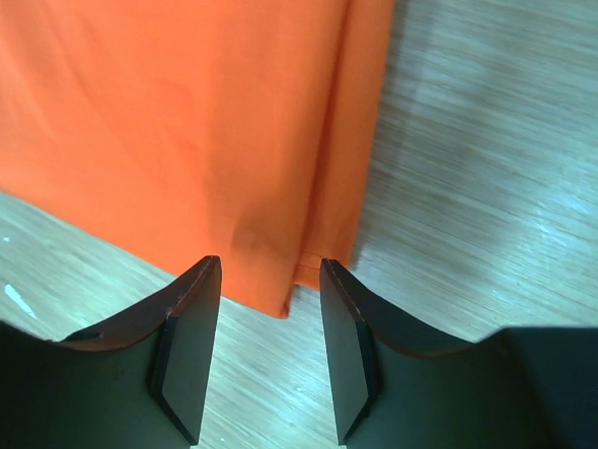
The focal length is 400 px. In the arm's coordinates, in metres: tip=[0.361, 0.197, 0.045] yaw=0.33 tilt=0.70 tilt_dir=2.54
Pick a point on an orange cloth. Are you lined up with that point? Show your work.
Orange cloth: pixel (187, 118)
Going straight down, the gripper lands at: (285, 251)
Offset right in the image: about -0.042 m
Offset up in the image: about 0.051 m
Image right, in the arm's axes = (cos(yaw), sin(yaw)) = (cos(0.33), sin(0.33)) = (0.946, 0.324)
Image up, in the arm's axes = (-sin(yaw), cos(yaw)) = (-0.324, 0.946)
Move = offset right * image right + offset up * image up = -0.042 * (0.946, 0.324) + 0.051 * (-0.324, 0.946) = (-0.056, 0.035) m
New position = tip + move = (0.361, 0.197) + (-0.056, 0.035) = (0.305, 0.232) m
Length of the move = sqrt((-0.056)^2 + 0.035^2) = 0.066 m
Lined up (within 0.02 m)? 0.066 >= 0.02, so no
